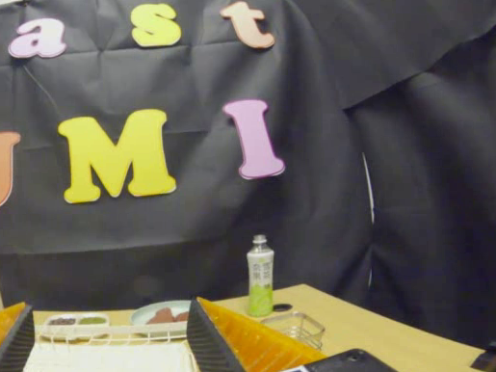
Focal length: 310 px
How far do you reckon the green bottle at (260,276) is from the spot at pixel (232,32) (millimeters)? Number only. 1013
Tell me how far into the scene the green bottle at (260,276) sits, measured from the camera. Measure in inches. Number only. 26
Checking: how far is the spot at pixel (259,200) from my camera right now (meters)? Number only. 1.02
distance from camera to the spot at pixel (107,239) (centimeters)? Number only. 84
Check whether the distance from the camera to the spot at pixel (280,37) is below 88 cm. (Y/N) N
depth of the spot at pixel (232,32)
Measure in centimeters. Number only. 111
